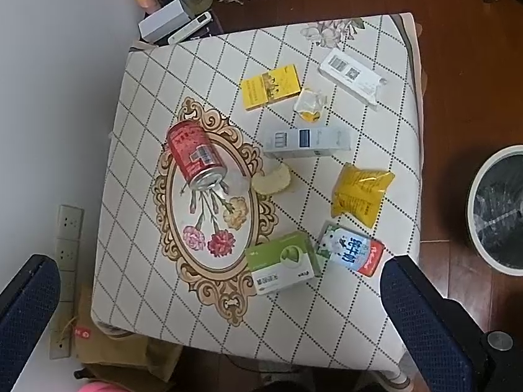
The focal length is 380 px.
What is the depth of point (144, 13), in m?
1.318
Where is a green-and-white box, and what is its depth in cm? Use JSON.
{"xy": [280, 263], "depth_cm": 49.8}
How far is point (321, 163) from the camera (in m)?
0.576
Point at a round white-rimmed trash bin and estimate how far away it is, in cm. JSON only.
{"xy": [521, 196], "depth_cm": 68.9}
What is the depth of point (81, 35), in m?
1.038
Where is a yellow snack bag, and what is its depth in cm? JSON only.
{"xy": [359, 190], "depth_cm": 49.4}
